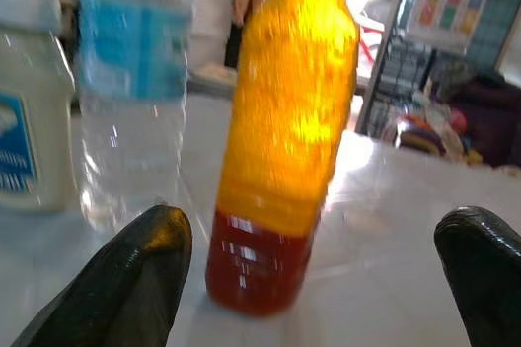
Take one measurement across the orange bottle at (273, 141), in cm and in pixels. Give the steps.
True size ≈ 5.5 cm
Opposite edges: (228, 134), (338, 151)
Size in pixels = √((338 − 228)² + (151 − 134)²) = 111 px
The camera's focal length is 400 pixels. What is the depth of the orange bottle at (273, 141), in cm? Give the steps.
Depth = focal length × true size / size in pixels = 400 × 5.5 / 111 = 19.8 cm
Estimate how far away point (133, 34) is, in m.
0.21
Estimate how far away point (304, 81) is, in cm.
17.8
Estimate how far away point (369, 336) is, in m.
0.24
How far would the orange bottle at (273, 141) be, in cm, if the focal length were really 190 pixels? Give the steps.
Depth = focal length × true size / size in pixels = 190 × 5.5 / 111 = 9.4 cm
